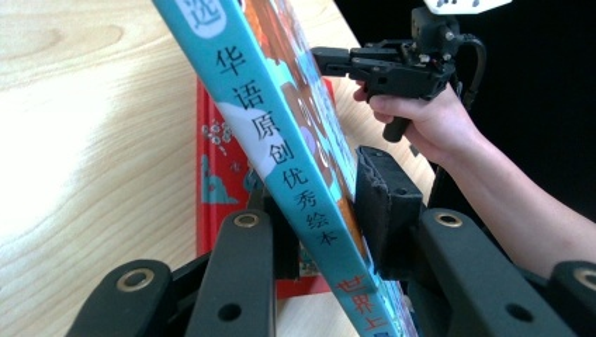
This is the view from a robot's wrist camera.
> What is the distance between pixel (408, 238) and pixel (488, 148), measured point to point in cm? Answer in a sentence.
The real-world distance between pixel (408, 238) and pixel (488, 148) is approximately 32.0 cm.
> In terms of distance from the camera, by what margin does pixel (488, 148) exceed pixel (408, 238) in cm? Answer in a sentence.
Taking pixel (408, 238) as the reference, pixel (488, 148) is farther away by 25.9 cm.
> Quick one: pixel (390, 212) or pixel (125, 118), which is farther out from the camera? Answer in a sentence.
Between pixel (125, 118) and pixel (390, 212), the more distant from the lens is pixel (125, 118).
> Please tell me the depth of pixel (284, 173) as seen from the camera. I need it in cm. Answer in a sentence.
Pixel (284, 173) has a depth from the camera of 7.0 cm.
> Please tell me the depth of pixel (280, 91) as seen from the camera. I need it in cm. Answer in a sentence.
Pixel (280, 91) lies at roughly 6.3 cm from the camera.
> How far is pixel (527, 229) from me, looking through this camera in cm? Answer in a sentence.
The image puts pixel (527, 229) at a depth of 33.9 cm.
